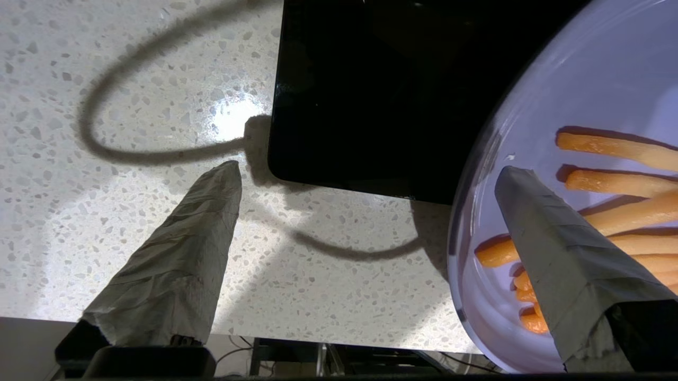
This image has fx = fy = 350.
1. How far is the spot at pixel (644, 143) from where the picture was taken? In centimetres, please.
13.6
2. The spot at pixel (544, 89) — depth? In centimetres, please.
12.1
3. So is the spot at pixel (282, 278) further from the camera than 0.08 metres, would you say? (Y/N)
Y
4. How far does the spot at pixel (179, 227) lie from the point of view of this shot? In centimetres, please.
9.0
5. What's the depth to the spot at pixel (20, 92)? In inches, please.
5.0
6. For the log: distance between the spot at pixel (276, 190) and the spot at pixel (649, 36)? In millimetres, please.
149
